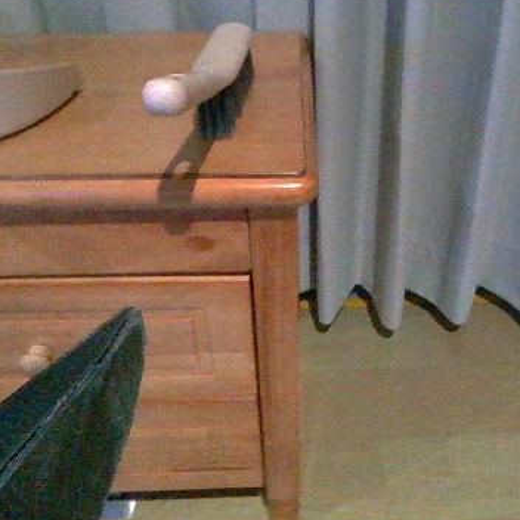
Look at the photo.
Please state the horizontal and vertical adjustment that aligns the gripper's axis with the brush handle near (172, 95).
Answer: 10.3 cm left / 5.1 cm down
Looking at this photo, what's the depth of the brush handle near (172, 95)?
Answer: 34.8 cm
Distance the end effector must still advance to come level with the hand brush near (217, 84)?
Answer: 34.1 cm
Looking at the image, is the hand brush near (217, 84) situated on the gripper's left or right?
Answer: left
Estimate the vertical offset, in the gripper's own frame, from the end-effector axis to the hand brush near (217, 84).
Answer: 7.4 cm down
